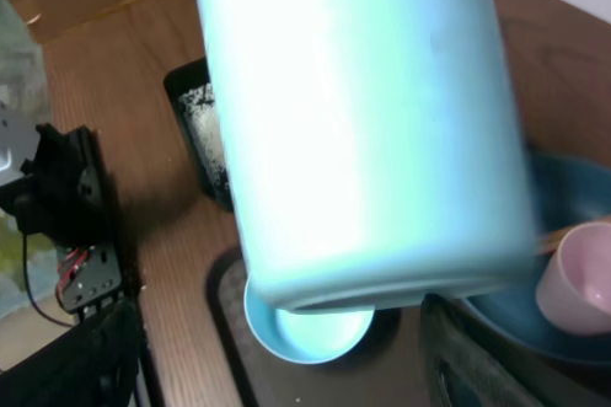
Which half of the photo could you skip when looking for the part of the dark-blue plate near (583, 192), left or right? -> left
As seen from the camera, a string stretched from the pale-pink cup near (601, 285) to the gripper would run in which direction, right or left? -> left
